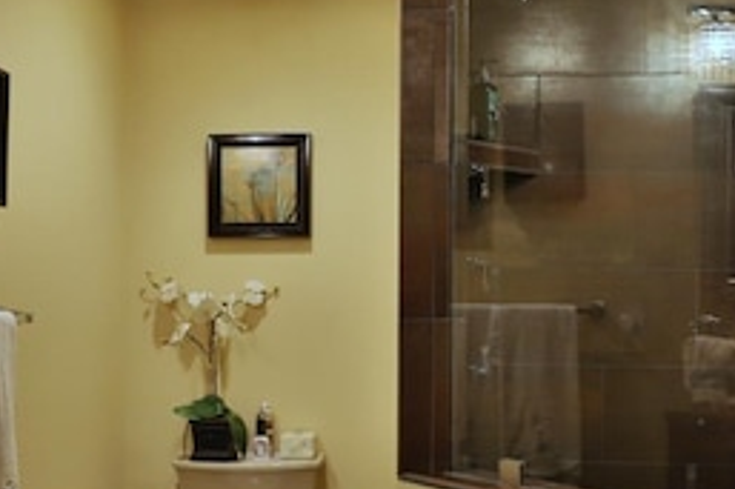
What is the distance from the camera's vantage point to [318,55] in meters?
2.91

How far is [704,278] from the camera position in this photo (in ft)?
6.10

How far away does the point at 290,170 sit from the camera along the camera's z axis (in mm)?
2892

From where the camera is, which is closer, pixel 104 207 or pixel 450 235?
pixel 450 235

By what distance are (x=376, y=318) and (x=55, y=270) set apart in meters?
1.05

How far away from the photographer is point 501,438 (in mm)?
1797

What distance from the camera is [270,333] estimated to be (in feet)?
9.47

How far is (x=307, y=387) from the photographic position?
2.87 meters

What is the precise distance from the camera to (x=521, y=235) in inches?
74.7

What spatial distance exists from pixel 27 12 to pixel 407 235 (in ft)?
3.73

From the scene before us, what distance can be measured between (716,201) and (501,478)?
757 mm

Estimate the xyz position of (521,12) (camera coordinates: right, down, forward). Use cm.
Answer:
(33, -50, 193)

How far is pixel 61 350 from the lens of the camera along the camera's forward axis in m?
2.35

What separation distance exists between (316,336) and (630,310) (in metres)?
1.26

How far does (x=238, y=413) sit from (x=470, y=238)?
1332 mm

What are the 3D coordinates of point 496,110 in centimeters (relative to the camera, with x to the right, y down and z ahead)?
(27, -29, 190)

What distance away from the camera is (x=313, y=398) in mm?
2866

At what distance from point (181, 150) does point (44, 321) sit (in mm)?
884

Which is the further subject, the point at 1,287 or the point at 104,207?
the point at 104,207

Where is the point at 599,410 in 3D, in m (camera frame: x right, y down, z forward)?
(0.47, 0.34, 1.80)

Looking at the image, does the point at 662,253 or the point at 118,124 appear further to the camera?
the point at 118,124
